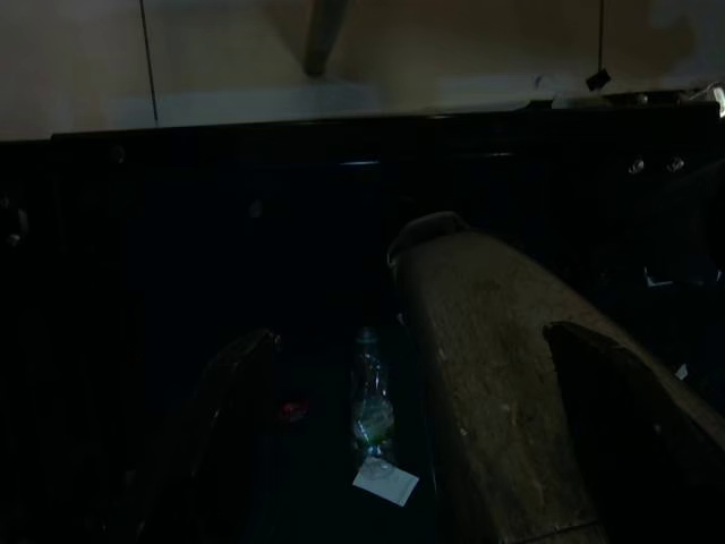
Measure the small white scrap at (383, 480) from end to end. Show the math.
Real span ≈ 6.5 cm
Edges: (361, 469), (409, 493)
Span in pixels = √((409 - 361)² + (493 - 469)²) = 54 px
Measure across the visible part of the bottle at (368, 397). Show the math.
Real span ≈ 4.0 cm
Edges: (352, 397), (389, 397)
Span in pixels = 389 - 352 = 37 px
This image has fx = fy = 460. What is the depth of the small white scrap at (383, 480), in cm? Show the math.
Depth = focal length × real span / span in pixels = 460 × 6.5 / 54 = 55.4 cm
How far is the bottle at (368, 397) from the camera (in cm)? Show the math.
Depth = focal length × real span / span in pixels = 460 × 4.0 / 37 = 49.7 cm
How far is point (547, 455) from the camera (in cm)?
10.1
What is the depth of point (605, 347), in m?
0.089
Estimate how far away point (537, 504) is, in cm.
9.3
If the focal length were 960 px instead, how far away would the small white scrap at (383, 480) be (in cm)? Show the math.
Depth = focal length × real span / span in pixels = 960 × 6.5 / 54 = 115.6 cm
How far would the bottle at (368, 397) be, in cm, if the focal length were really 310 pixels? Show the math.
Depth = focal length × real span / span in pixels = 310 × 4.0 / 37 = 33.5 cm
